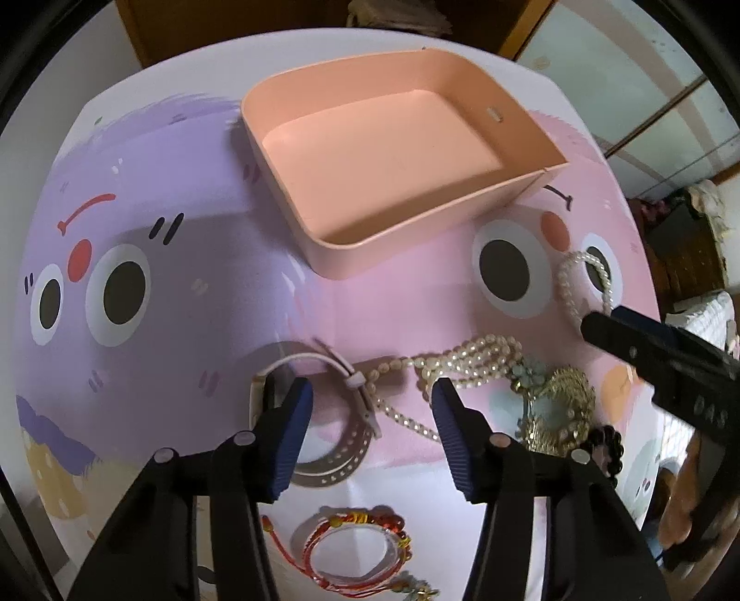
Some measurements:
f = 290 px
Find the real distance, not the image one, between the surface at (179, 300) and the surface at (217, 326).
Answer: 3.2 cm
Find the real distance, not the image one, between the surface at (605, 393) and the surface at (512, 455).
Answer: 20.2 cm
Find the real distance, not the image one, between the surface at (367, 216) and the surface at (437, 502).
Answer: 18.2 cm
